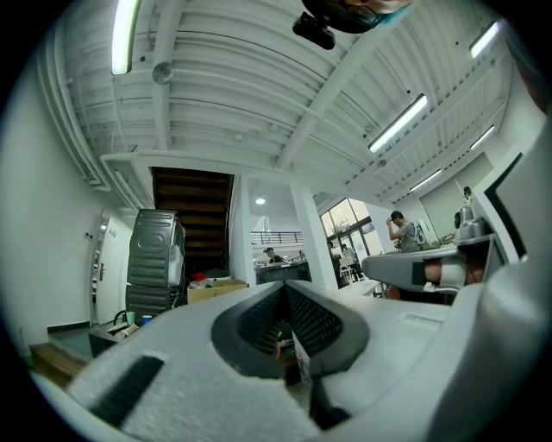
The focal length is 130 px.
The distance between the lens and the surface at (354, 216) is 6.268 m.
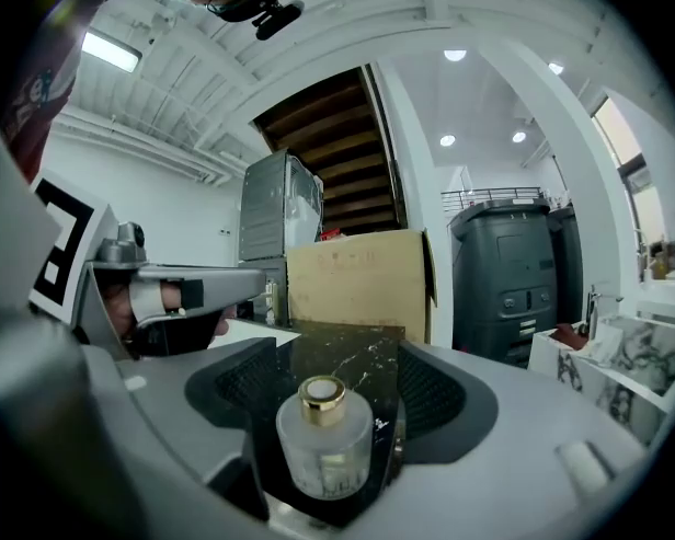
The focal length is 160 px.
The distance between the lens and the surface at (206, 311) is 0.098 m.
